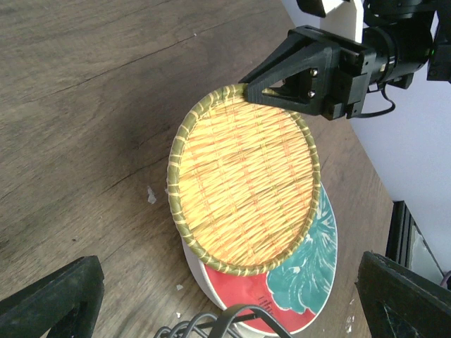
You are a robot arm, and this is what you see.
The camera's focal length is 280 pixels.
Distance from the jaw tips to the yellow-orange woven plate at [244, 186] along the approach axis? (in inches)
6.9
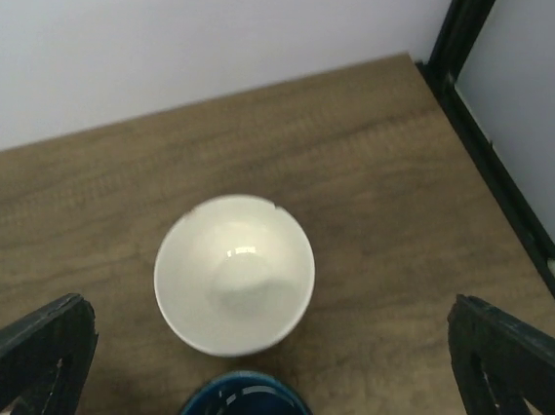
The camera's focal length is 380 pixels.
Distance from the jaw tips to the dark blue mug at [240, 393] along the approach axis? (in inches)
3.6
